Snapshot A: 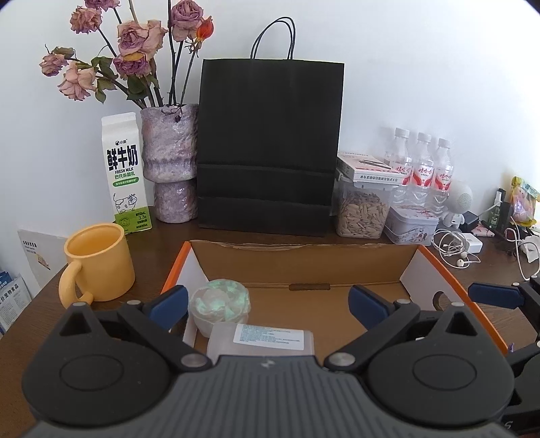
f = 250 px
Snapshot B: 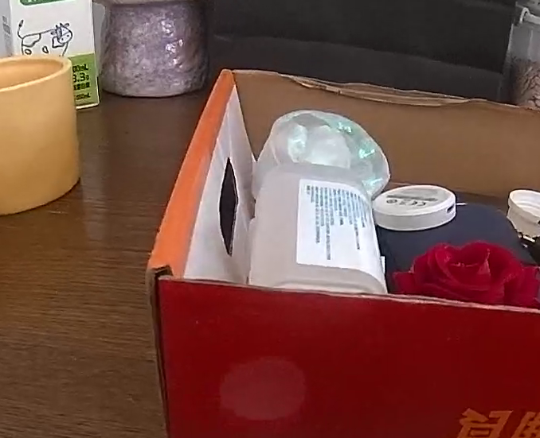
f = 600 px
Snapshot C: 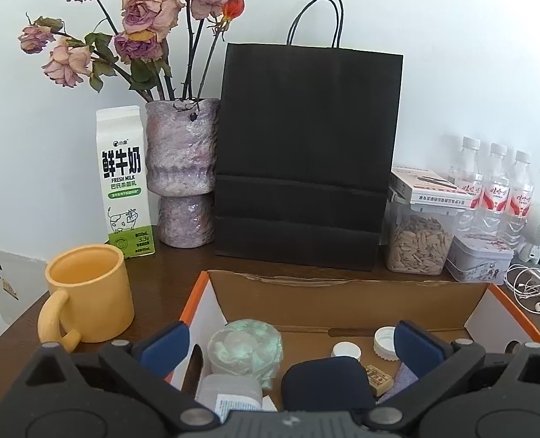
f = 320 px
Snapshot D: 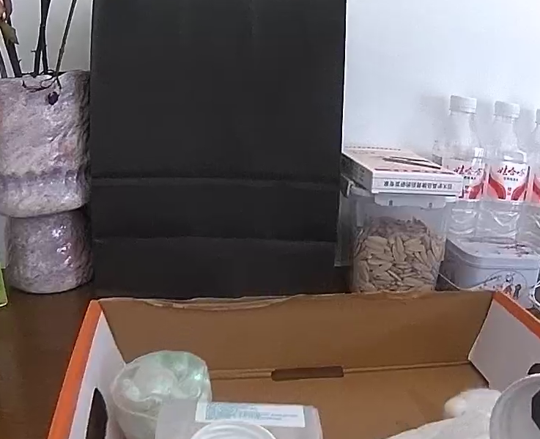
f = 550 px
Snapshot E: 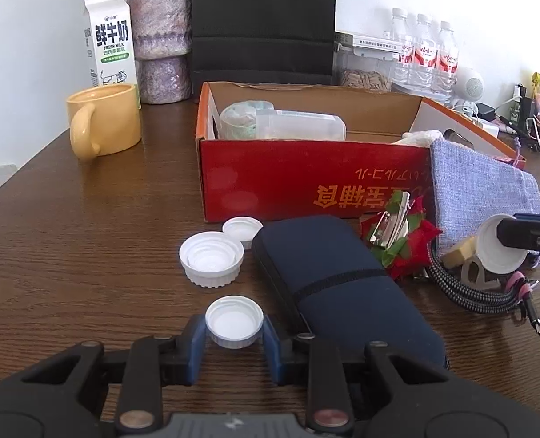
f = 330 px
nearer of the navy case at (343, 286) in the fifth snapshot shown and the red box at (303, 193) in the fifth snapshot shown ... The navy case
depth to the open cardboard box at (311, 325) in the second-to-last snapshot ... 417 millimetres
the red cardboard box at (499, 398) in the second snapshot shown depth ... 158 millimetres
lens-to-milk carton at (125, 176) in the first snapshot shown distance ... 408 millimetres
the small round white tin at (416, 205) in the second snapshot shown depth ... 273 millimetres
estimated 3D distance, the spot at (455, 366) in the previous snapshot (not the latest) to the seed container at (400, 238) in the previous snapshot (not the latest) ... 165 millimetres
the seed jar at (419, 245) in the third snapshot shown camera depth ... 453 millimetres
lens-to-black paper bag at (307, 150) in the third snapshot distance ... 448 millimetres
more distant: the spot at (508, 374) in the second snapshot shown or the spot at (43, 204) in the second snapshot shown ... The spot at (43, 204) in the second snapshot shown
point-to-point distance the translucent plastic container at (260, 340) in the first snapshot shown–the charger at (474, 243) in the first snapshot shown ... 533 millimetres
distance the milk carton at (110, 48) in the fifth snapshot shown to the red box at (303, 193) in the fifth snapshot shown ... 456 millimetres
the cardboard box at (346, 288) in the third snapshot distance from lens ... 317 millimetres
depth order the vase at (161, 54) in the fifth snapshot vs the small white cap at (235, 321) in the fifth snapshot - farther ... The vase
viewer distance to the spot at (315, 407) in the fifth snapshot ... 63 millimetres
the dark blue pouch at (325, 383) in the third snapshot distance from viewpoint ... 230 millimetres
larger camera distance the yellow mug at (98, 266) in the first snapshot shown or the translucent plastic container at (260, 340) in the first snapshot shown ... The yellow mug
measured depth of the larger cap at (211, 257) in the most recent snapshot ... 208 millimetres
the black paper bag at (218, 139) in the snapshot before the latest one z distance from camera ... 546 millimetres
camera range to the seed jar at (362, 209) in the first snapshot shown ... 457 millimetres
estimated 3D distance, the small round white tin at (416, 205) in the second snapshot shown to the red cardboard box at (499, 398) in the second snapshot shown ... 129 millimetres
